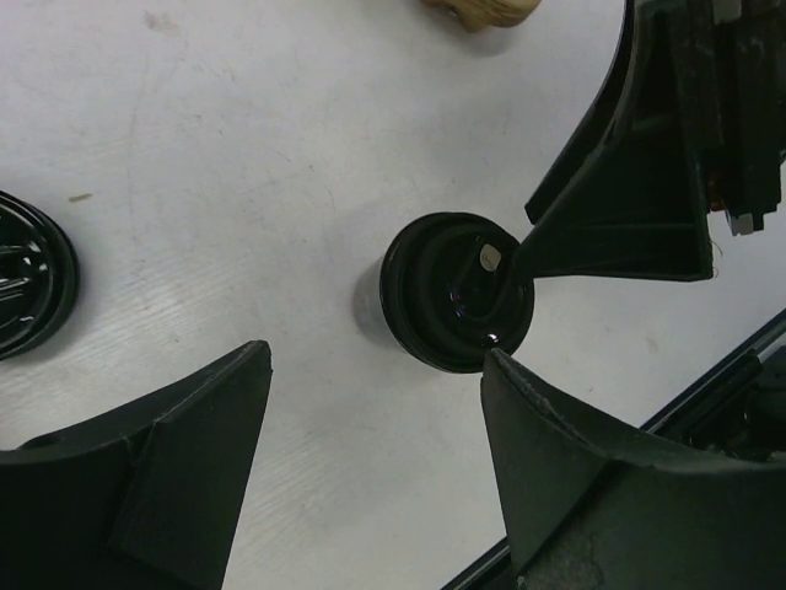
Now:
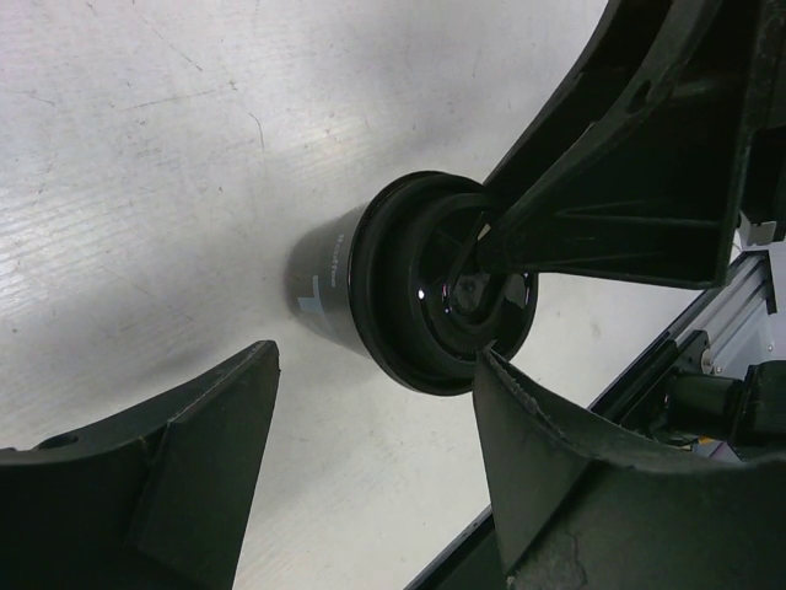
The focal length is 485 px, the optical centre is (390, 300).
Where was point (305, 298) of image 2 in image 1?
[362, 313]
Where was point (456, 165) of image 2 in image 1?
[491, 206]
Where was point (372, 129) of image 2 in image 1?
[418, 186]
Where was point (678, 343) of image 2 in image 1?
[762, 359]
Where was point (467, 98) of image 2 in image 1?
[500, 152]
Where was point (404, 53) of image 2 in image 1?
[442, 125]
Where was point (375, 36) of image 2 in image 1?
[416, 117]
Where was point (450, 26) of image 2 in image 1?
[480, 98]
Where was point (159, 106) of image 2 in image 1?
[262, 188]
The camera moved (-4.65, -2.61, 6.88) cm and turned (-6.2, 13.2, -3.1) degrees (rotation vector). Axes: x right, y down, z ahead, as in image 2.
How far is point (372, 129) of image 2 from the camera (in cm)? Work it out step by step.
Match in image 1: (418, 186)
Lens distortion: small
Corrected for the turn = (418, 186) rotated by (6.2, -13.2, 3.1) degrees = (312, 126)
Parallax in x = 312 - 372 = -60 px
Pixels from centre = 312 - 390 = -78 px
Depth = (focal length · move right - pixels from centre · move ahead) / parallax = (485 · (-4.65) - (-78) · 6.88) / (-60) = (-2255.25 - (-536.64)) / (-60) = -1718.61 / (-60) = 28.6 cm
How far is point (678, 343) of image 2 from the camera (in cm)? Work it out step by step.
Match in image 1: (762, 359)
Lens distortion: small
Corrected for the turn = (762, 359) rotated by (6.2, -13.2, 3.1) degrees = (605, 316)
Parallax in x = 605 - 678 = -73 px
Pixels from centre = 605 - 390 = 215 px
Depth = (focal length · move right - pixels from centre · move ahead) / parallax = (485 · (-4.65) - 215 · 6.88) / (-73) = (-2255.25 - 1479.2) / (-73) = -3734.45 / (-73) = 51.2 cm
